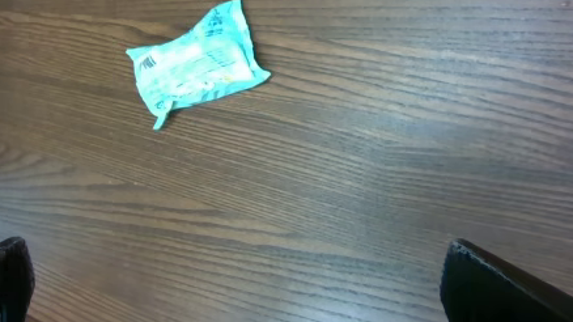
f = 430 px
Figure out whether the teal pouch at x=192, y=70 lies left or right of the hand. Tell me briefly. Left, judging by the image.
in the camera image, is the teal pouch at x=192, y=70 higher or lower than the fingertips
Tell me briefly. The teal pouch at x=192, y=70 is higher in the camera image.
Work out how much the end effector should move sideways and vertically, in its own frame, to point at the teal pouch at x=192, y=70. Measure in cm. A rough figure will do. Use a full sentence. It's 4 centimetres to the left and 5 centimetres down in the gripper's frame.
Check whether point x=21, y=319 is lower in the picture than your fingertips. Yes.
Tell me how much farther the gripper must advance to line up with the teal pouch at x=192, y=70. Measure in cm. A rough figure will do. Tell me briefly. The teal pouch at x=192, y=70 is 27 centimetres ahead.
